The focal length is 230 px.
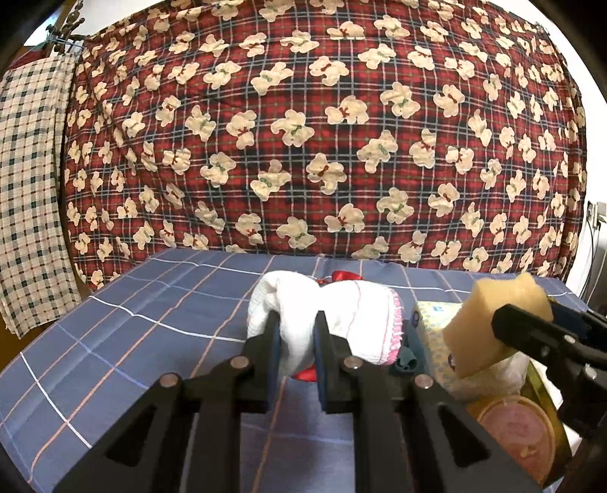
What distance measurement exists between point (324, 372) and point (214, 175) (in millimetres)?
438

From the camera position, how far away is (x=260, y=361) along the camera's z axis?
8.2 cm

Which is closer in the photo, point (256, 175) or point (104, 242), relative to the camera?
point (256, 175)

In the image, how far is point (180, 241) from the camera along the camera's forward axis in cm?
53.1

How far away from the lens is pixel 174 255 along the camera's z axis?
0.48m

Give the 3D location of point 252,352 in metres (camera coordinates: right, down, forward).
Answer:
(-0.018, 0.038, 0.088)

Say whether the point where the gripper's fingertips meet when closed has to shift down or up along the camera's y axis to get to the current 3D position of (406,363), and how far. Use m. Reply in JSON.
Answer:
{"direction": "down", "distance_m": 0.056}

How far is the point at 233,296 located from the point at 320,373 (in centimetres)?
27.6

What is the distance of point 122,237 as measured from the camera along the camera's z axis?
0.54 metres

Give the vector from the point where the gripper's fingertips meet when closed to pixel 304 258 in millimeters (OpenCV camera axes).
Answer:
(15, -37, 343)

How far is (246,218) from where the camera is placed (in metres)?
0.46

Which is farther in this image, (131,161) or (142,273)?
(131,161)

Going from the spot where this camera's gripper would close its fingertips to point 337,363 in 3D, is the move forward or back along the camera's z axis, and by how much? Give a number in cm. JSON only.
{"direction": "back", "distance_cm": 5.1}

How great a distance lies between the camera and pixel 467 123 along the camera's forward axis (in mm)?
313

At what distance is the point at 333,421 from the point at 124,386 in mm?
201

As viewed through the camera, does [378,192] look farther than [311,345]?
Yes

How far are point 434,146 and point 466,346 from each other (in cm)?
39.7

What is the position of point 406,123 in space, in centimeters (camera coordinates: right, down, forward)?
(20.0, -24.7, 33.6)

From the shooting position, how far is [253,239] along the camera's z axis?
0.48 meters

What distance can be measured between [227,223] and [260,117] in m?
0.23

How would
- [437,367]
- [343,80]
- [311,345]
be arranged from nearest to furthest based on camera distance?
[311,345], [437,367], [343,80]

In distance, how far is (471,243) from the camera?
1.391 feet

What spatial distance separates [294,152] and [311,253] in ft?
0.67

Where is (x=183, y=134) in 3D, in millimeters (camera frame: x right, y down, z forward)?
(-238, -261, 391)

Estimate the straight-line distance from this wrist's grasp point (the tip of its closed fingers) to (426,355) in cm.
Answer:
12.9

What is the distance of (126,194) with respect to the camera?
504 millimetres

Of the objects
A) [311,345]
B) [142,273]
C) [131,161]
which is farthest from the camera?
[131,161]
